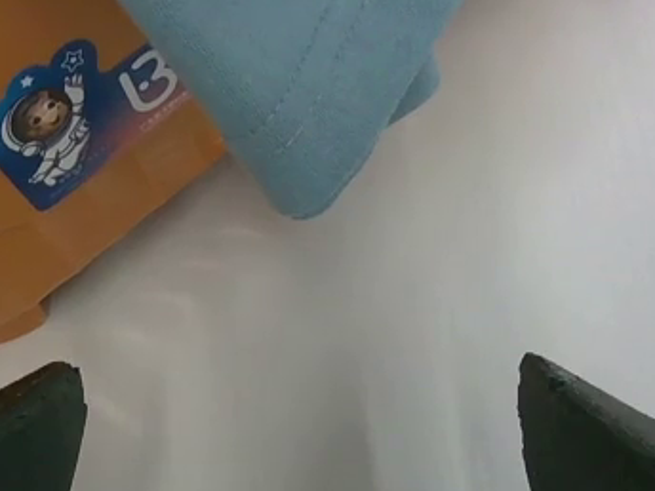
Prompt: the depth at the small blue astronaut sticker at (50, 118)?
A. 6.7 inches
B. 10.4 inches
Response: A

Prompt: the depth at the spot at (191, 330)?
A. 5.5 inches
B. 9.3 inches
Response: B

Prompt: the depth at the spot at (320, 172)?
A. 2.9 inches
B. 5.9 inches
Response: B

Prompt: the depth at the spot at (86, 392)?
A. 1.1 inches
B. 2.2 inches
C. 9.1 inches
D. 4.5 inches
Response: C

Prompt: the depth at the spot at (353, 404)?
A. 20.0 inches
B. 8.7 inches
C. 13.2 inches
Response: B

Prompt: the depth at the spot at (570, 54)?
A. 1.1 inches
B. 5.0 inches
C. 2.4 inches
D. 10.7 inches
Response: D

